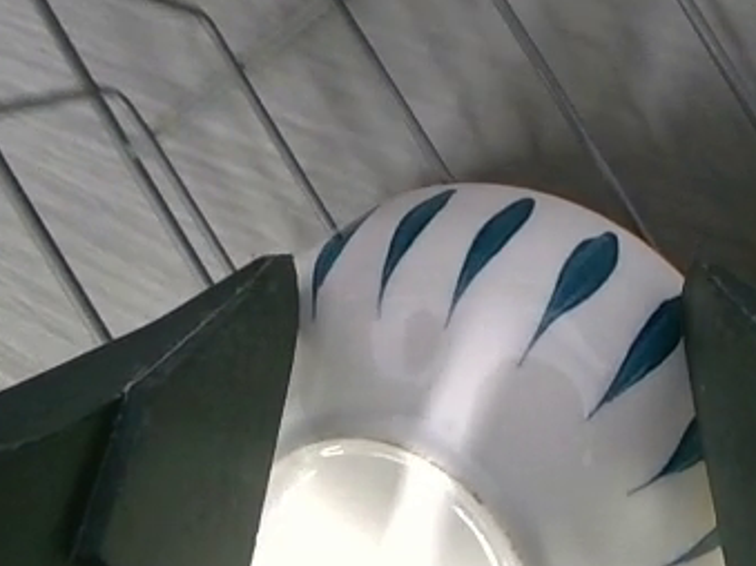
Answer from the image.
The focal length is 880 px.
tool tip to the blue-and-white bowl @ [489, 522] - 40 millimeters
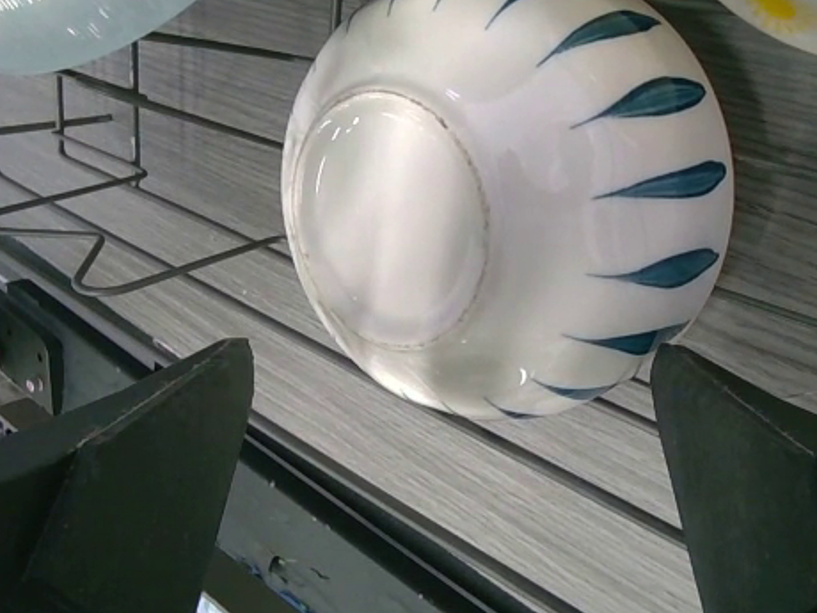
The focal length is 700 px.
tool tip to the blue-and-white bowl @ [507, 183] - 45 millimeters
